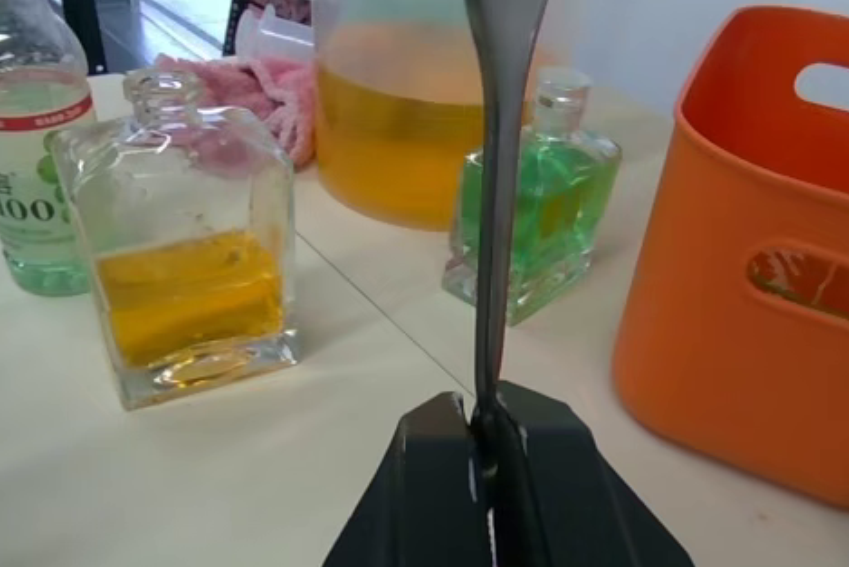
The small bottle at pixel (178, 189) width?
9.1 cm
how long is the thing, the small bottle at pixel (178, 189)
14.7 cm
Along the viewing direction, how far away is the small bottle at pixel (178, 189)?
29.6 cm
